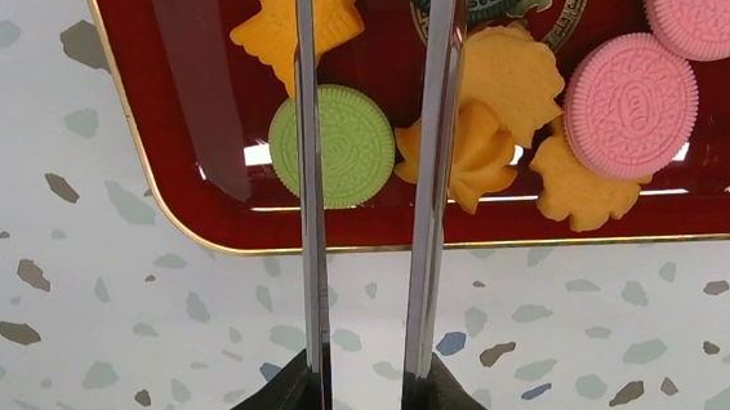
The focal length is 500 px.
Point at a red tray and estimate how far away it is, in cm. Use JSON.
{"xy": [201, 101], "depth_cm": 17.5}
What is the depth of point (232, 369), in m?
0.248
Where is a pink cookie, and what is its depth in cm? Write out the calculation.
Pixel: (631, 101)
Opposite edges: (587, 165), (670, 53)
Apparent size = √((670 - 587)² + (165 - 53)²) = 139 px
Physical size ≈ 4.2 cm
Depth = focal length · physical size / apparent size = 500 · 4.2 / 139 = 15.1 cm
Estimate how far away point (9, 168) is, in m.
0.192
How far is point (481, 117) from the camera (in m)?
0.156
